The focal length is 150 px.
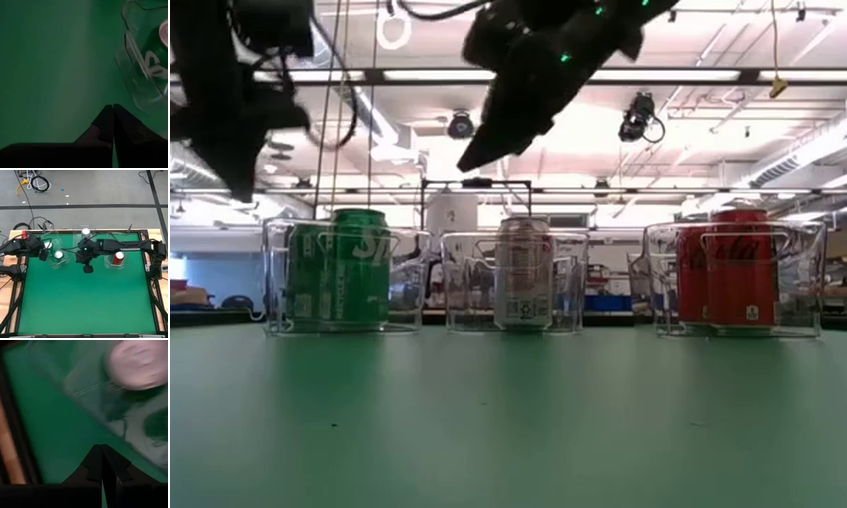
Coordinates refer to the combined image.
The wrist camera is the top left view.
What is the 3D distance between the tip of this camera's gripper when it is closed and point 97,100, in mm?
157

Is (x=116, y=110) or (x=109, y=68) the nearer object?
(x=116, y=110)

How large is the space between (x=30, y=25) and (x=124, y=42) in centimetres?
20.0

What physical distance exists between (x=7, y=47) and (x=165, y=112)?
1.048 ft

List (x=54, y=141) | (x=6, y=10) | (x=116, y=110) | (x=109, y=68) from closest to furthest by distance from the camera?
(x=116, y=110) → (x=54, y=141) → (x=109, y=68) → (x=6, y=10)

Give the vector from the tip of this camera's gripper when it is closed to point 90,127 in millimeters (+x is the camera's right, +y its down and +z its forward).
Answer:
(-14, 1, -38)

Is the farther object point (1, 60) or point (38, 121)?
point (1, 60)

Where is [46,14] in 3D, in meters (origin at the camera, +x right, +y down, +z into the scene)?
(-0.083, -0.154, 0.340)

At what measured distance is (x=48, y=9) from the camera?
1.135 ft

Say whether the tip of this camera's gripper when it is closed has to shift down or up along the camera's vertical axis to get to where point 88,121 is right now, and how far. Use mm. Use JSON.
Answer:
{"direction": "down", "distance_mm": 42}

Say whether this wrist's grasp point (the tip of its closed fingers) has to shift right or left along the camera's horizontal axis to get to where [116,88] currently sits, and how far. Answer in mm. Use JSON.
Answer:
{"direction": "right", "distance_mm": 42}

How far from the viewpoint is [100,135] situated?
0.204 ft

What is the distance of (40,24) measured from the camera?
1.077 ft

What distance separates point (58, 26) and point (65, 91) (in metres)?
0.149

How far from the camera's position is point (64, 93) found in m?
0.269

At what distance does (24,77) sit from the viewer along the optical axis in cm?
28.0

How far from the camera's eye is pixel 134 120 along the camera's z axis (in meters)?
0.077

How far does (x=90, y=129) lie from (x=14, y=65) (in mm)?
264

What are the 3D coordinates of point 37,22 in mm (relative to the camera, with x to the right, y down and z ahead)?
(-99, -133, 332)

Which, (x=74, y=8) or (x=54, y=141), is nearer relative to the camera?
(x=54, y=141)

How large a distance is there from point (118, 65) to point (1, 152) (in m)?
0.275

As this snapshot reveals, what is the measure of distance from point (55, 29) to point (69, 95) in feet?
0.494

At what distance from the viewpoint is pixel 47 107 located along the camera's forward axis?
0.259 m

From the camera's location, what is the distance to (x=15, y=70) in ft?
0.936

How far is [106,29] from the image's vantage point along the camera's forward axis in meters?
0.326

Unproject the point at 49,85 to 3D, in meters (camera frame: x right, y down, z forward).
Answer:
(-0.061, 0.002, 0.275)

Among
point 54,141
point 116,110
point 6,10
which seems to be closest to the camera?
point 116,110
